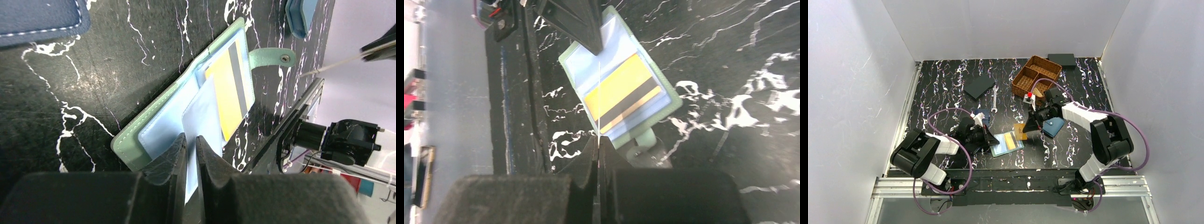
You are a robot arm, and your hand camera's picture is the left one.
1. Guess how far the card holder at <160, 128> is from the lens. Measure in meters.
Approximately 0.130 meters.
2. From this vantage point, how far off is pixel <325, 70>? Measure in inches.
25.0 inches.
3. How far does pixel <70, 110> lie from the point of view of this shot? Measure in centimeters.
Depth: 9.4 centimeters.
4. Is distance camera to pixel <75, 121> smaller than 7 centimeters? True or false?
False.
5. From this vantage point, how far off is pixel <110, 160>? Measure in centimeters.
It's about 11.7 centimeters away.
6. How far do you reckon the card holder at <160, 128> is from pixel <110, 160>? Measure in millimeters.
Around 35 millimeters, point to point.
